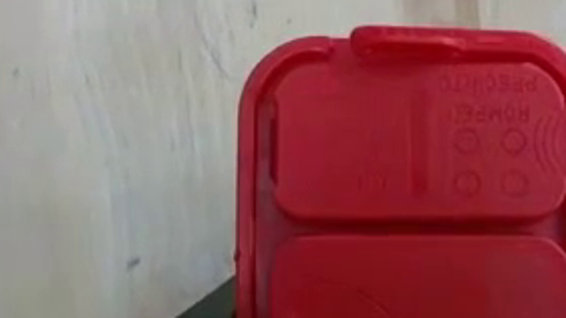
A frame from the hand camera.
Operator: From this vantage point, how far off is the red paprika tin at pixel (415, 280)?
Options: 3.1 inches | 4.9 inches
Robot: 3.1 inches
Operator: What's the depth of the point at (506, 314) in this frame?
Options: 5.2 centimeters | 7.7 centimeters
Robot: 7.7 centimeters
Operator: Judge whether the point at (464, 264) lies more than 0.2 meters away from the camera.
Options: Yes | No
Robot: No
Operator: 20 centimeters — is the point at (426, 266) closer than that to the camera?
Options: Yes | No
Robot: Yes
